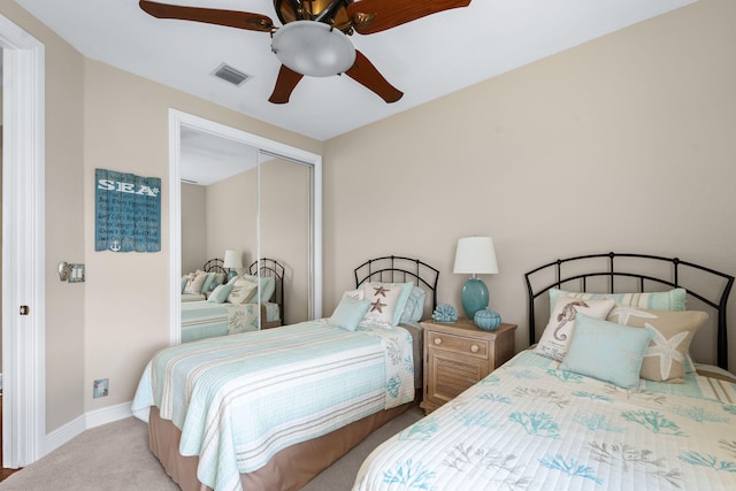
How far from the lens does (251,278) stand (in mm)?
3520

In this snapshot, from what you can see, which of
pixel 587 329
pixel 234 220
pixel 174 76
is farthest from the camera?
pixel 234 220

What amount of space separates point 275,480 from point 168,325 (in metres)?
1.79

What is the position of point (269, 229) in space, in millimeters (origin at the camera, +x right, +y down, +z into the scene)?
(-1078, -176, 3666)

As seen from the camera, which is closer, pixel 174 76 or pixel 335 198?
pixel 174 76

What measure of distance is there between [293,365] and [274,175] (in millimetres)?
2451

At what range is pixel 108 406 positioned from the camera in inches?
101

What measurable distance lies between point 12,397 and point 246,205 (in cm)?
220

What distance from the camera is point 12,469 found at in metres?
2.03

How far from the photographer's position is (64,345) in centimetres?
231

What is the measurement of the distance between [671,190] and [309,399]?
2449 mm

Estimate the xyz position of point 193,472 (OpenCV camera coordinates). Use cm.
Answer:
(-86, 112, 166)

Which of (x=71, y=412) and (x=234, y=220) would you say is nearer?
(x=71, y=412)

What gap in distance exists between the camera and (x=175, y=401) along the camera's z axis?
6.07 feet

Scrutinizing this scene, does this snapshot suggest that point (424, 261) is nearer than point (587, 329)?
No

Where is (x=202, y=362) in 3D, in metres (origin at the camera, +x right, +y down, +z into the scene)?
(-0.93, 0.66, 1.88)

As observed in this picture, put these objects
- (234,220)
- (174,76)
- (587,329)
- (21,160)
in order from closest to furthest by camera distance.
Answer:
(587,329), (21,160), (174,76), (234,220)

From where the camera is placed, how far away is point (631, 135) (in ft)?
7.01

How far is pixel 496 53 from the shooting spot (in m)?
2.42

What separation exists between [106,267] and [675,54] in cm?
412

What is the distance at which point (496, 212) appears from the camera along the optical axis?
2.74 meters

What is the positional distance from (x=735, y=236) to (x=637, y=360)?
3.33ft

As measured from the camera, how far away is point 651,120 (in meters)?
2.07
